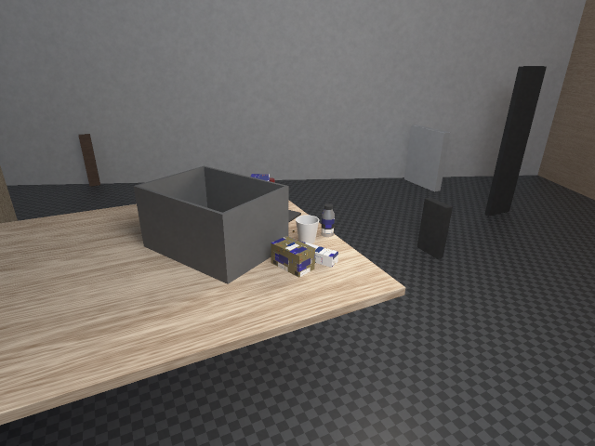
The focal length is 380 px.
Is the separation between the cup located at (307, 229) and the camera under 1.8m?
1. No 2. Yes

2. Yes

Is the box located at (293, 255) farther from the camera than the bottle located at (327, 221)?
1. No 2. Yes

1. No

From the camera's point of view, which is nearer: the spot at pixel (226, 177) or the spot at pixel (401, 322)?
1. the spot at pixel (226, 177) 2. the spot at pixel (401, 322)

1. the spot at pixel (226, 177)

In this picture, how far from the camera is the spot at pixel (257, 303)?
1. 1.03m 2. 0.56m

1. 1.03m

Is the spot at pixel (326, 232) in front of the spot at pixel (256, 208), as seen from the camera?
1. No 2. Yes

1. No

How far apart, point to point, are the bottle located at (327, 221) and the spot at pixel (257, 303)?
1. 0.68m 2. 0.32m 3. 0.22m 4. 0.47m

4. 0.47m

